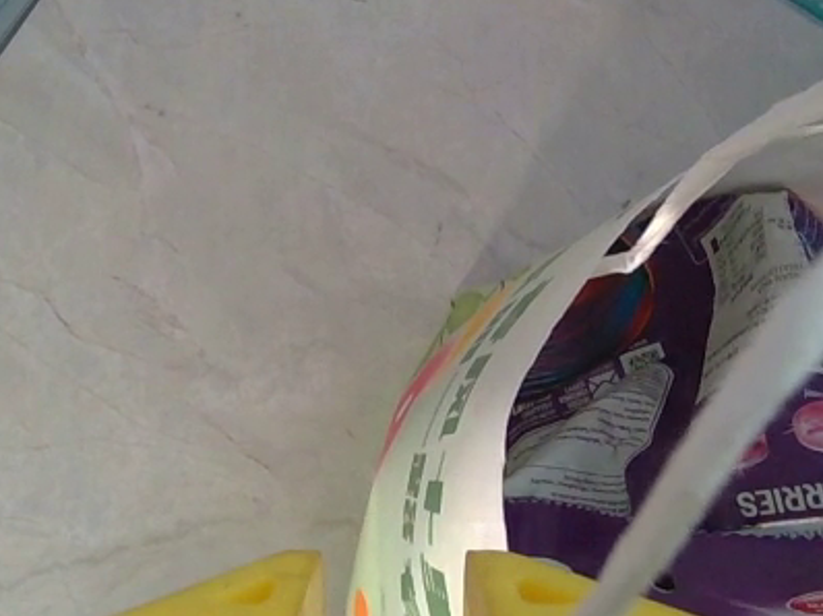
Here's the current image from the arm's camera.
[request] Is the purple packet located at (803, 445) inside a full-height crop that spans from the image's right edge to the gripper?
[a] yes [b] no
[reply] [a]
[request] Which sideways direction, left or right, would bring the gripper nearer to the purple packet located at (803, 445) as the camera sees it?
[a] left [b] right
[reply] [b]
